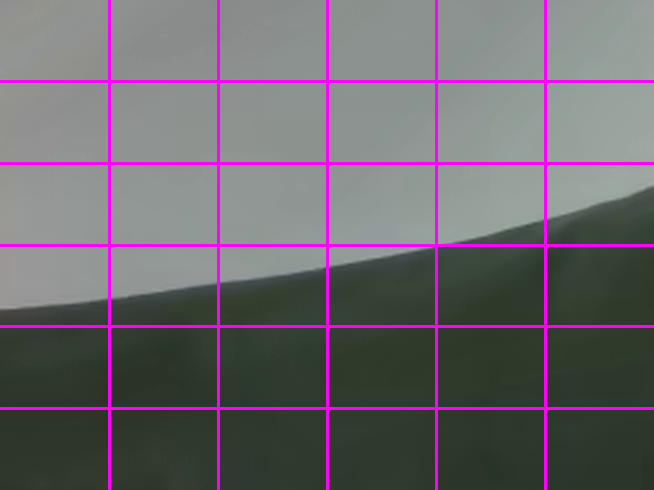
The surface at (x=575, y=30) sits 0.59 metres from the camera.
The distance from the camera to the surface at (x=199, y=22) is 0.86 metres.
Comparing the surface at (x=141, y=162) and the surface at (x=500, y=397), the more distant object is the surface at (x=141, y=162).
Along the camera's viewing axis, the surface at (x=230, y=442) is 0.42 metres out.
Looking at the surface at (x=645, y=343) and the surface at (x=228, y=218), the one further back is the surface at (x=228, y=218).
